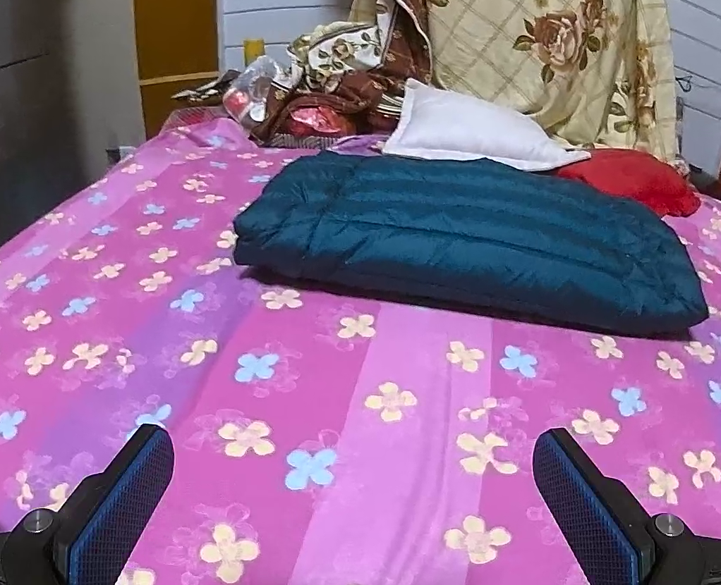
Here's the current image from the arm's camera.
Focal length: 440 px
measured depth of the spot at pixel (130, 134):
142.7 centimeters
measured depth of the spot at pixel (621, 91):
95.5 centimeters
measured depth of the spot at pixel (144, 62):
124.7 centimeters
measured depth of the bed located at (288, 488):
27.1 centimeters
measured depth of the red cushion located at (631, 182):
72.3 centimeters
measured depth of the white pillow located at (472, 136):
83.5 centimeters
